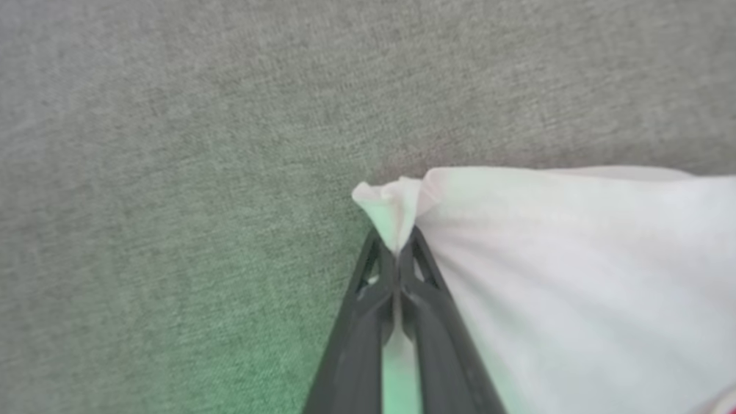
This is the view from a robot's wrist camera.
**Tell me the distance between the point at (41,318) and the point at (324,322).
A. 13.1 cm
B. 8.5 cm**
B.

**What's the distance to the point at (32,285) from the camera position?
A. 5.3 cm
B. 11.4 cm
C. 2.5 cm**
B.

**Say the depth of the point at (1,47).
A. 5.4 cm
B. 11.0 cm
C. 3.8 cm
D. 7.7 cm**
B.

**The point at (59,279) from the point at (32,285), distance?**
0.9 cm

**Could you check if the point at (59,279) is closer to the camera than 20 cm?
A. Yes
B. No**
A.

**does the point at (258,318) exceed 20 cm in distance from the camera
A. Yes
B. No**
B.

